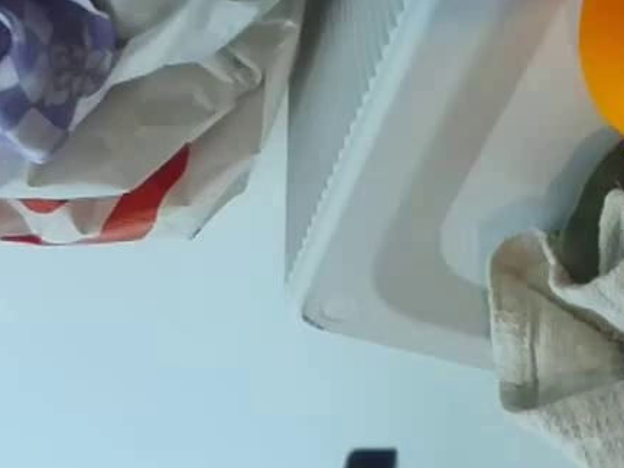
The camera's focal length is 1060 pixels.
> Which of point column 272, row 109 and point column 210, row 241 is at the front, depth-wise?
point column 272, row 109
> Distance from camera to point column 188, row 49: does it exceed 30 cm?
yes
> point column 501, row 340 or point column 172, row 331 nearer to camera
point column 501, row 340
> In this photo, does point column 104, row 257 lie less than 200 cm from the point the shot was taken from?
yes
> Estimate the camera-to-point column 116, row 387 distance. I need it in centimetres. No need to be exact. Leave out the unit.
70
